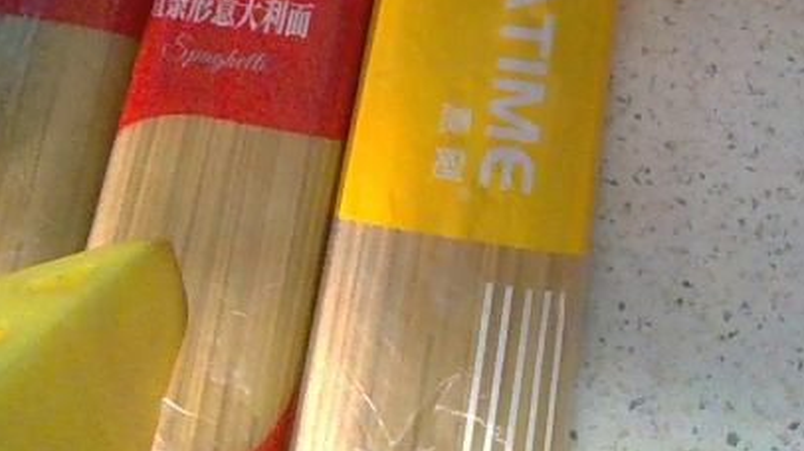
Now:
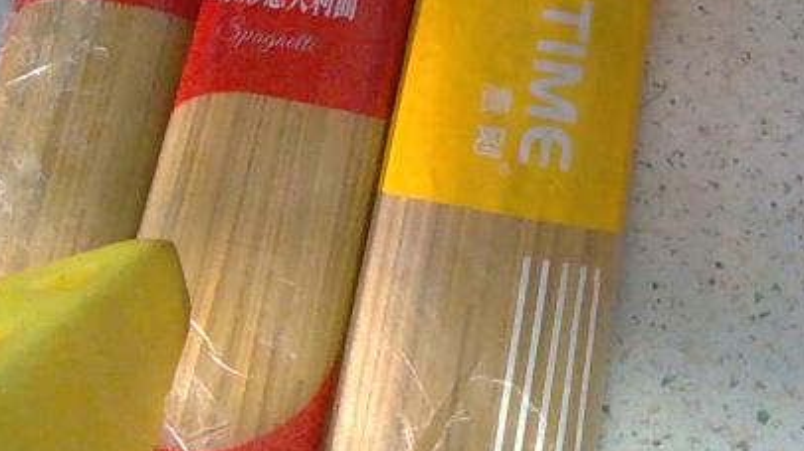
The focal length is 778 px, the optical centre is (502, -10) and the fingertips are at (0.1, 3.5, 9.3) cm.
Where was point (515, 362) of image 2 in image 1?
[478, 392]
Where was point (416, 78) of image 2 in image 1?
[373, 98]
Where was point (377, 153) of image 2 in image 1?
[332, 177]
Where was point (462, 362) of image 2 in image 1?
[423, 395]
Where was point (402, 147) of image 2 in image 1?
[359, 171]
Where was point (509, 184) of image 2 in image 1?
[470, 208]
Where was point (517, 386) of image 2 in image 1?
[481, 418]
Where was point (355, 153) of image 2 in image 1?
[309, 177]
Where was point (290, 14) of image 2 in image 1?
[239, 32]
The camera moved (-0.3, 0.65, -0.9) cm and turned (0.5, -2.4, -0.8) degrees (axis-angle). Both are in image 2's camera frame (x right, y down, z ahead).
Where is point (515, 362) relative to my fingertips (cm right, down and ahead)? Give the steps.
In image 1: (478, 392)
Lens distortion: small
With the camera's turn undone = (478, 392) rotated by (-0.5, 2.4, 0.8) degrees = (505, 400)
Disparity in y = 400 - 362 = 38 px
Pixels from centre = 400 - (-10) = 410 px
Depth = (focal length × move down - pixels from centre × move ahead) / disparity = (778 × 0.65 - 410 × (-0.9)) / 38 = (505.7 - (-369)) / 38 = 874.7 / 38 = 23.0 cm
Right of the camera = (x - centre x) × depth / focal length = (515 - 502) × 23.0 / 778 = 0.4 cm
Down from the camera = (y - centre y) × depth / focal length = (362 - (-10)) × 23.0 / 778 = 11.0 cm
From the fingertips = (right, down, depth) - fingertips = (0.4, 11.0, 23.0) - (0.1, 3.5, 9.3) = (0.3, 7.5, 13.7) cm
Between the fingers? no
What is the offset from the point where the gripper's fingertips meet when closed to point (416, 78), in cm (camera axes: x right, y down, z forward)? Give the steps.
In image 1: (373, 98)
Lens distortion: small
With the camera's turn undone = (373, 98) rotated by (-0.5, 2.4, 0.8) degrees = (405, 103)
Disparity in y = 103 - 78 = 25 px
Pixels from centre = 103 - (-10) = 113 px
Depth = (focal length × move down - pixels from centre × move ahead) / disparity = (778 × 0.65 - 113 × (-0.9)) / 25 = (505.7 - (-101.7)) / 25 = 607.4 / 25 = 24.3 cm
Right of the camera = (x - centre x) × depth / focal length = (416 - 502) × 24.3 / 778 = -2.7 cm
Down from the camera = (y - centre y) × depth / focal length = (78 - (-10)) × 24.3 / 778 = 2.7 cm
From the fingertips = (right, down, depth) - fingertips = (-2.7, 2.7, 24.3) - (0.1, 3.5, 9.3) = (-2.8, -0.8, 15.0) cm
Between the fingers? no
